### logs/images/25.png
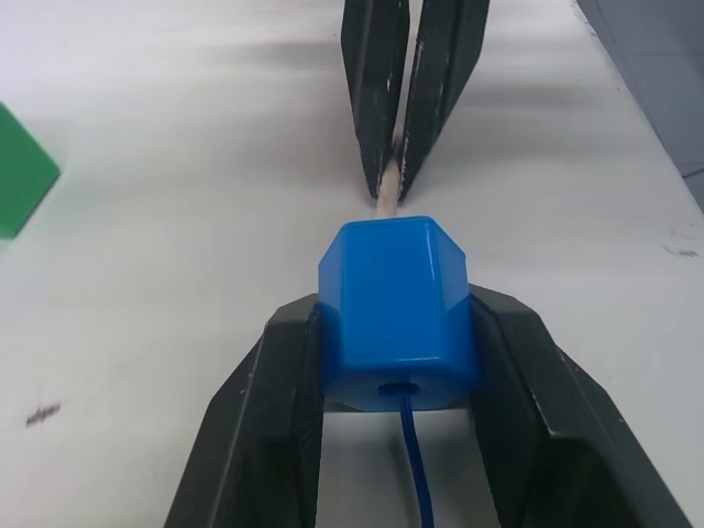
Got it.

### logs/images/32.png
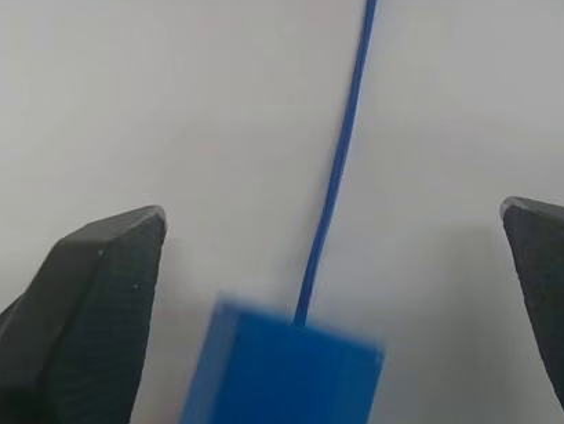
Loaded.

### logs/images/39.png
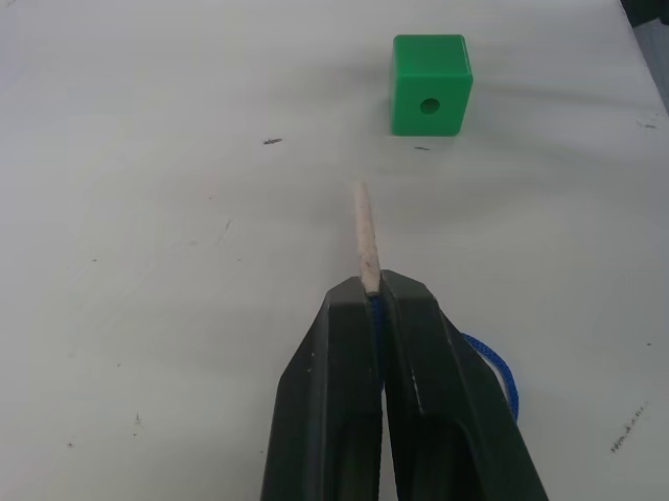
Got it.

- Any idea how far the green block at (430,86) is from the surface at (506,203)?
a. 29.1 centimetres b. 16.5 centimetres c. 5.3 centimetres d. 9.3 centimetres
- c
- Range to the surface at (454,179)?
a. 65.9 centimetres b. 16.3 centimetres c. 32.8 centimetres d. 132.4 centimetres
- b
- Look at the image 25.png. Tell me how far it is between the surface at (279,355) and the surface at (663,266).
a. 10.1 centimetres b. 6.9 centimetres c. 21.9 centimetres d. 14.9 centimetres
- a
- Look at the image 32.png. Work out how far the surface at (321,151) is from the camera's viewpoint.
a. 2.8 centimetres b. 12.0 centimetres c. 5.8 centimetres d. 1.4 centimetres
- b
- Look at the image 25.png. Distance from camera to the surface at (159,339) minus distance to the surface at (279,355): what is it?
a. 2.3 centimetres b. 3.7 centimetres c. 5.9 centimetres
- b
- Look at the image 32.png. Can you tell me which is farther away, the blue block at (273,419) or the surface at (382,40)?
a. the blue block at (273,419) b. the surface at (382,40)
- b
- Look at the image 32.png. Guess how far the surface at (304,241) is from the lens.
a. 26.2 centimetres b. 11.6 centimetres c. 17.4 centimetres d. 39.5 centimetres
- b
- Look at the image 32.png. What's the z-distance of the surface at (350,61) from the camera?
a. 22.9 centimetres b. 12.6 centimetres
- b
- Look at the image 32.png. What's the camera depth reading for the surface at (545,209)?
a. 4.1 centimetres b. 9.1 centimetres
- b
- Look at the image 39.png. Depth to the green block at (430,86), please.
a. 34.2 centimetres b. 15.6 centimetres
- b
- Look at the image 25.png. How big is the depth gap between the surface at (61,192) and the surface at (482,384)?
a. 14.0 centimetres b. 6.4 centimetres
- b
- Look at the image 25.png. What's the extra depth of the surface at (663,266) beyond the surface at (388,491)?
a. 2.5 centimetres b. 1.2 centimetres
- a
